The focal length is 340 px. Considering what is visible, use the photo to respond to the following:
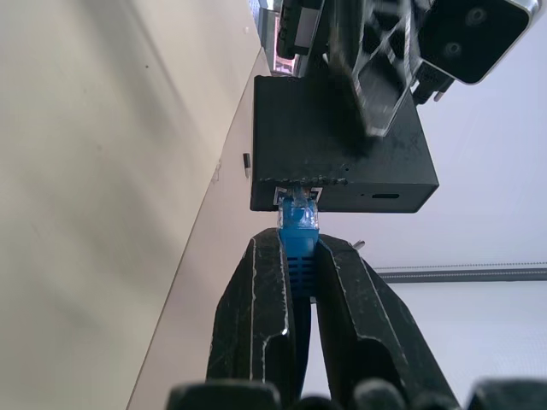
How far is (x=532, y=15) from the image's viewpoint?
0.381 feet

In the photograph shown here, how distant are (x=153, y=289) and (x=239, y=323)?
0.17 meters

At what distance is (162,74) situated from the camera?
9.54 inches

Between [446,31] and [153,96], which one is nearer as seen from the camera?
[446,31]

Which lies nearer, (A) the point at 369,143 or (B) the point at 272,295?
(B) the point at 272,295

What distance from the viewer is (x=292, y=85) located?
4.35 inches

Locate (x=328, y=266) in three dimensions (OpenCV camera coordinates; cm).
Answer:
(1.4, 1.5, 8.0)

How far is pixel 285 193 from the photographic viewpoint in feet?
0.33

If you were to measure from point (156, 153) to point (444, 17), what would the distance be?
0.18 metres

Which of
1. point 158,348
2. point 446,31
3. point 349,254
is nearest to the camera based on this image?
point 349,254

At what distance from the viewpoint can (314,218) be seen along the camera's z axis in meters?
0.10

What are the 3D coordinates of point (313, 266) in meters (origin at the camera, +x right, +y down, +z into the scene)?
(0.012, 0.017, 0.092)

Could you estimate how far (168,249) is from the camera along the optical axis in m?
0.23

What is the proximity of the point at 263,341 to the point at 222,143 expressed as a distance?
307 mm

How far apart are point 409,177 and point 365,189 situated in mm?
14

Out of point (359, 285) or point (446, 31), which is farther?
point (446, 31)

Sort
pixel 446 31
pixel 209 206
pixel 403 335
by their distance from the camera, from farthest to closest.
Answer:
pixel 209 206 → pixel 446 31 → pixel 403 335

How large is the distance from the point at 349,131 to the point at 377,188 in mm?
19

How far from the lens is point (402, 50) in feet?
0.33

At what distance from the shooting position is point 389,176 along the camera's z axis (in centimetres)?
9.7

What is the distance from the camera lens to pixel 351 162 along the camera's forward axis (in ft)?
0.32

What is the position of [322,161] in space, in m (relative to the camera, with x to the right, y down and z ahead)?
(0.016, -0.012, 0.098)

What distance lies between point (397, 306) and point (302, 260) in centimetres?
3.0
